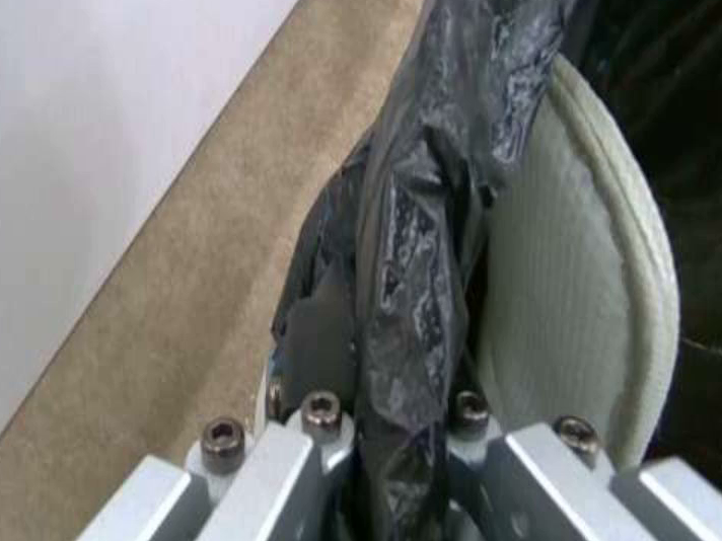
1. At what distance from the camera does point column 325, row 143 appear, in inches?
28.5 in or so.
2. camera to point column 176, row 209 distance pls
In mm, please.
Approximately 606 mm.
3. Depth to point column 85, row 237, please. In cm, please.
Maybe 44.9 cm.
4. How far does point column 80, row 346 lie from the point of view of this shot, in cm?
I'd estimate 50.5 cm.
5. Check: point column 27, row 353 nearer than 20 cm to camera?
No
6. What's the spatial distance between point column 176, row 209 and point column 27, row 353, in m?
The distance is about 0.224 m.
